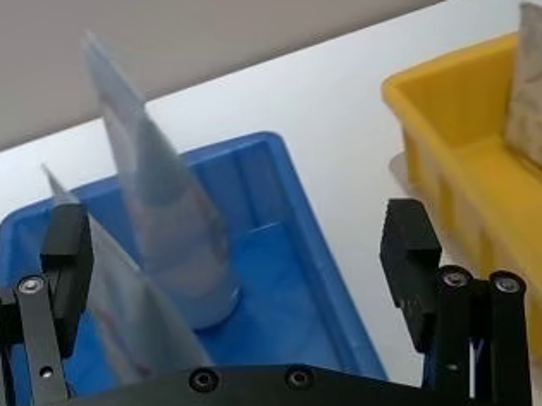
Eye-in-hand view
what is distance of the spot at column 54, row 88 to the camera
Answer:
53.8 centimetres
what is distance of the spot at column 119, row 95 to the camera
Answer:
29.3 centimetres
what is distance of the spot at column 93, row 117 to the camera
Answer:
57.3 centimetres
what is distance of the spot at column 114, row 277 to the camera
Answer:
22.0 centimetres
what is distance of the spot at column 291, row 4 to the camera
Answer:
57.6 centimetres
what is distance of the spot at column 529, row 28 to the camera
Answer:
39.1 centimetres
